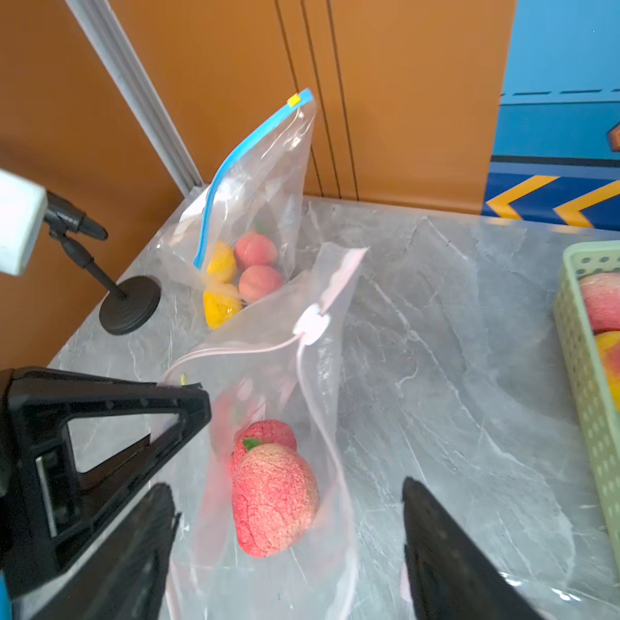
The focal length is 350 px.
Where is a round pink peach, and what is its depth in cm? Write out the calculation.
Position in the image: (616, 295)
Opposite edges: (614, 272), (617, 330)
Apparent size = √((617 − 614)² + (330 − 272)²) = 58 px
Physical size ≈ 5.4 cm
Distance from the camera = focal length × physical size / apparent size = 350 × 5.4 / 58 = 32.6 cm
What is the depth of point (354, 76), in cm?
47.6
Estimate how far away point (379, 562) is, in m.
0.325
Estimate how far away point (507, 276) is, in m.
0.446
